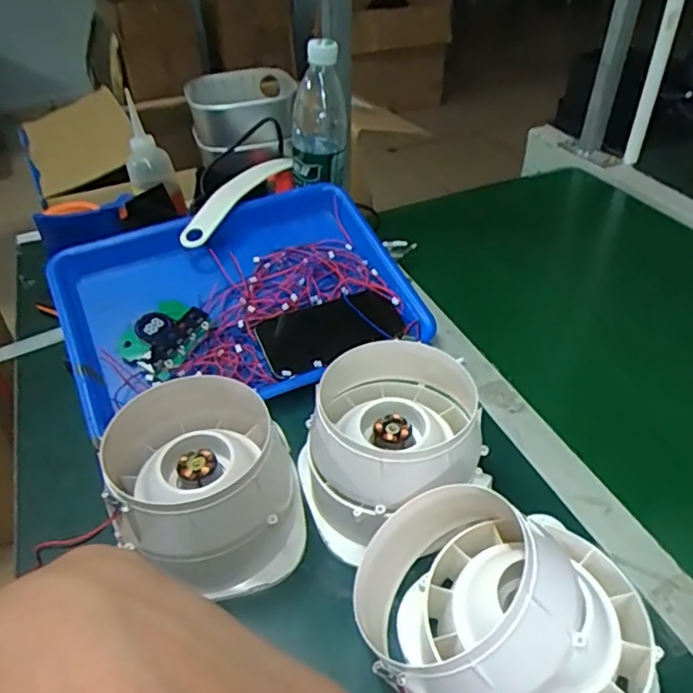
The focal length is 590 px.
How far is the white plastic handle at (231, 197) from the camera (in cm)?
69.9
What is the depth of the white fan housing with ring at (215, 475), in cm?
43.2
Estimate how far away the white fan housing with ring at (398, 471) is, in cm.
44.3
